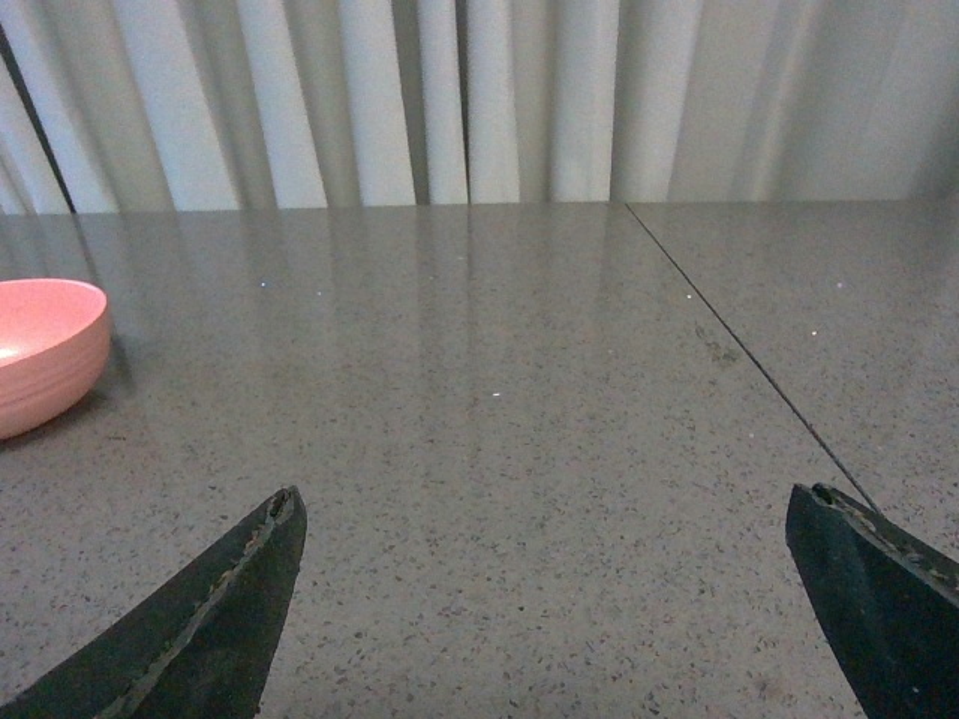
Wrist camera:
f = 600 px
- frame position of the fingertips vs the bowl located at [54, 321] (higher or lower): lower
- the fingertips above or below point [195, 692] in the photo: above
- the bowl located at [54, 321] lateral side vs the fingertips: left
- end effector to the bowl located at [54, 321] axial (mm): 264
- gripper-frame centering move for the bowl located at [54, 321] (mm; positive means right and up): -280, -94
